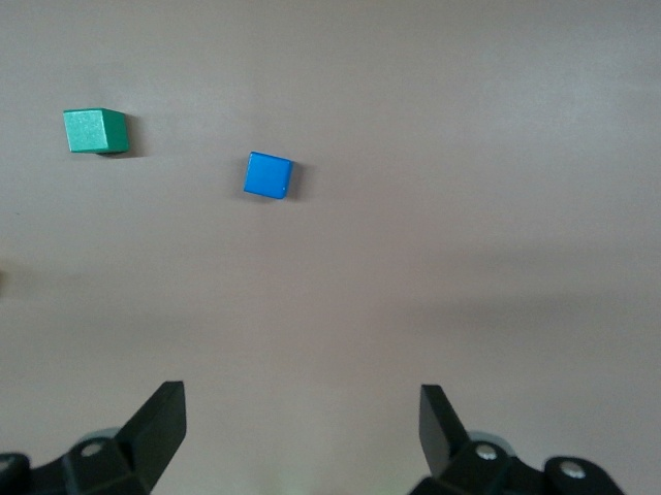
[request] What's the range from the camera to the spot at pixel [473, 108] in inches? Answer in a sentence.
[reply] I'd say 20 inches.
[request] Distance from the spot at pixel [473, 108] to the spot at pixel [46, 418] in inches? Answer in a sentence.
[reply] My estimate is 30 inches.
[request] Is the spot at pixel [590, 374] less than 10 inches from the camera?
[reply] No.
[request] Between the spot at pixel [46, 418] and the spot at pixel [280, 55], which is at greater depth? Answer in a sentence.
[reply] It would be the spot at pixel [46, 418].
